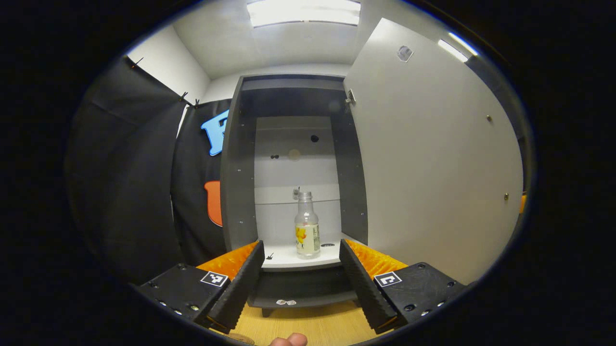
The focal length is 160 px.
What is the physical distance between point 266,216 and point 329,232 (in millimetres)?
261

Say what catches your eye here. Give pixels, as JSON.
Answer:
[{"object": "clear bottle", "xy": [307, 226]}]

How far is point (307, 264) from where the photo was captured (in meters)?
0.295

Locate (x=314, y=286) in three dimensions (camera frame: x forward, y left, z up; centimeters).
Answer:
(41.1, -2.8, -45.1)

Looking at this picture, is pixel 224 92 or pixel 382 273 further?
pixel 224 92

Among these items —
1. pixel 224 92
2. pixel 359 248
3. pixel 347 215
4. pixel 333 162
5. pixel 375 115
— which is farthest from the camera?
pixel 224 92

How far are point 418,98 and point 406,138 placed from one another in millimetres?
82

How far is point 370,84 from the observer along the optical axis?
11.17 inches

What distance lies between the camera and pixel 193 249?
0.648 meters

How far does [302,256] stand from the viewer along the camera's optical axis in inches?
13.02

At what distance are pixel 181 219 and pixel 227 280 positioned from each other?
959mm

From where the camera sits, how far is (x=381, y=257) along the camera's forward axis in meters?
0.099

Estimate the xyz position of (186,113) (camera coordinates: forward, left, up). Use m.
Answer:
(0.794, 0.898, 0.522)

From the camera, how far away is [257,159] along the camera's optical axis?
1.961 ft

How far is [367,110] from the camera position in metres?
0.322

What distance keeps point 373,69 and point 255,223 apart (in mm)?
655

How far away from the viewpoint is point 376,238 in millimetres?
304

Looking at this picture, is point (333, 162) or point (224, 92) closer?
point (333, 162)
